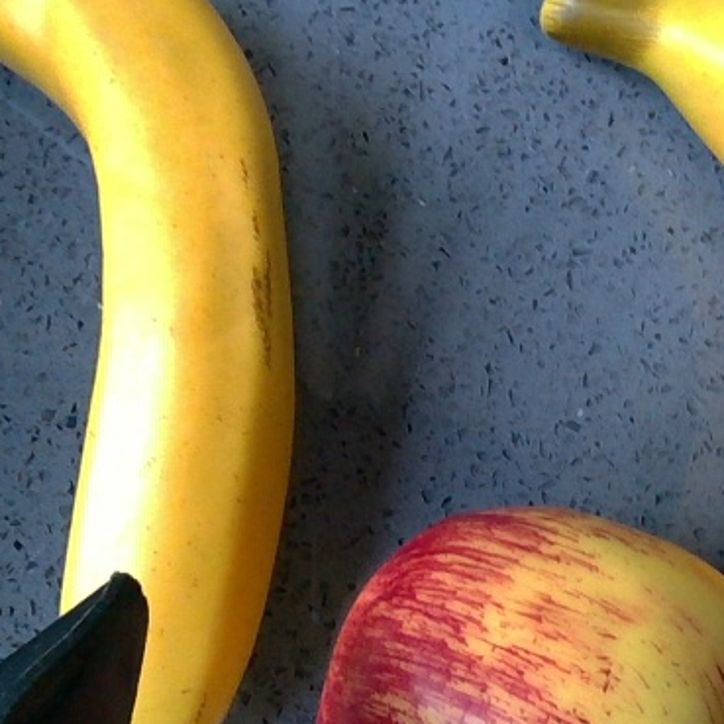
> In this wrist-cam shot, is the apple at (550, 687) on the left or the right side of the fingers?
right
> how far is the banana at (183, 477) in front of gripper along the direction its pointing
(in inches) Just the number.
1.3
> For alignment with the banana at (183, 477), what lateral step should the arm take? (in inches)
1.7 left
